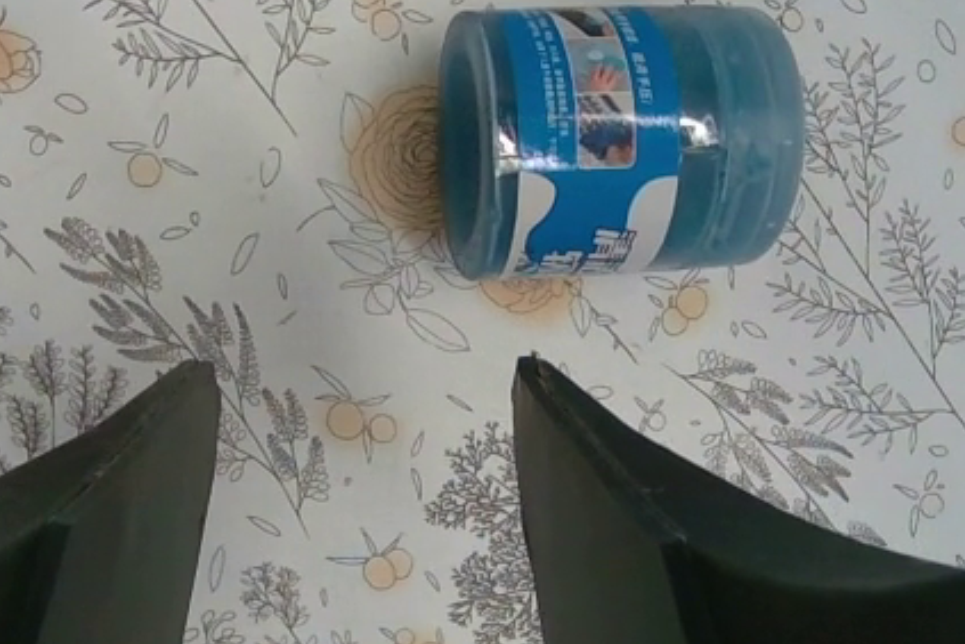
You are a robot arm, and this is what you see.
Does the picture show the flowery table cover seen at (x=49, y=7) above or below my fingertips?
In the picture, the flowery table cover seen at (x=49, y=7) is above the fingertips.
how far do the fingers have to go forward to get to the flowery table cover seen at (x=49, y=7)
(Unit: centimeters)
Estimated 12.0 centimeters.
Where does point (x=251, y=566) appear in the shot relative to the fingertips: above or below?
Point (x=251, y=566) appears below the fingertips in the shot.
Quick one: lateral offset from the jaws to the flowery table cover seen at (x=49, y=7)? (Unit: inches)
Just about 3.3 inches to the left.
